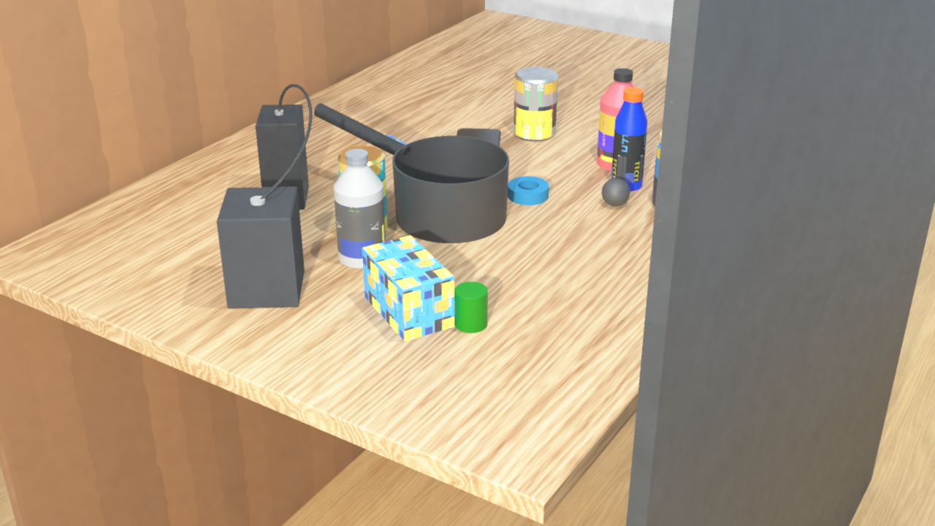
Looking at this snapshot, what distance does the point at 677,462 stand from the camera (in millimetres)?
1106

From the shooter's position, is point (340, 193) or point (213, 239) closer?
point (340, 193)

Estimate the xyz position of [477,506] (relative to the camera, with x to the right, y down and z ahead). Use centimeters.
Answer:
(2.2, 53.9, 250.4)

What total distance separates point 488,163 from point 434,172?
86 millimetres

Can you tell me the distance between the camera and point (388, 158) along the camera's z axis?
6.156 ft

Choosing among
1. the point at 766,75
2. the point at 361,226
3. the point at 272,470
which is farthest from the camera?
the point at 272,470

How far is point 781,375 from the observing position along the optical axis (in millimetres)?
1419

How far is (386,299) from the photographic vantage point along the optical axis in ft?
4.673

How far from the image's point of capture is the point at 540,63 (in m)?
2.272

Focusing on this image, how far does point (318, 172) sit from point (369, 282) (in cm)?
42.0

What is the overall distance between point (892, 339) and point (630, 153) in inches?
33.16

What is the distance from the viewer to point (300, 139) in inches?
65.88

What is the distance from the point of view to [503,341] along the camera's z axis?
4.602 feet

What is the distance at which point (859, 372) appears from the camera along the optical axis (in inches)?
77.82

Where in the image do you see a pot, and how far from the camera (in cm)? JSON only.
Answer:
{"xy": [440, 164], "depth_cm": 173.7}

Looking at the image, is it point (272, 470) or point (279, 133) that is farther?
point (272, 470)

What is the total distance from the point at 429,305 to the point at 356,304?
0.423 ft

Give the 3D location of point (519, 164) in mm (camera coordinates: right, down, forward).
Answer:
(86, -161, 1853)

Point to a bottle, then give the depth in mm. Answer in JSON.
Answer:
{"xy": [358, 209], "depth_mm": 1515}
